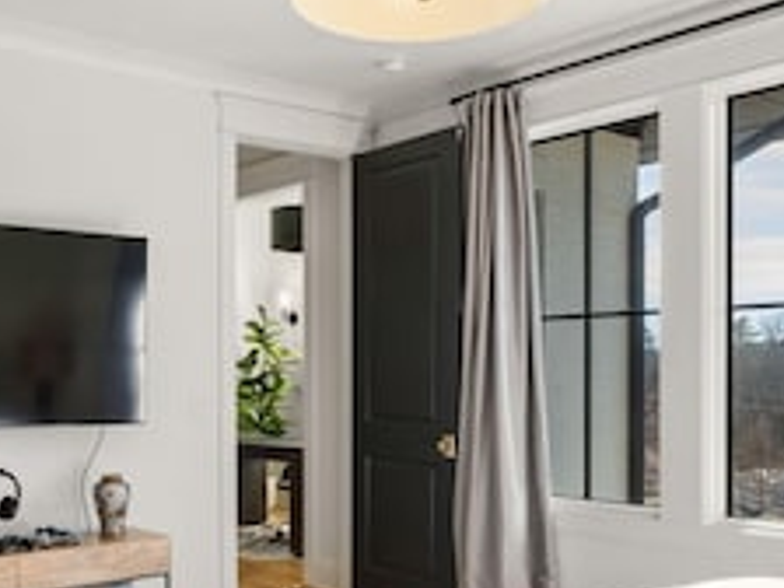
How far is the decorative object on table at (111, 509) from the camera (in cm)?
391.4
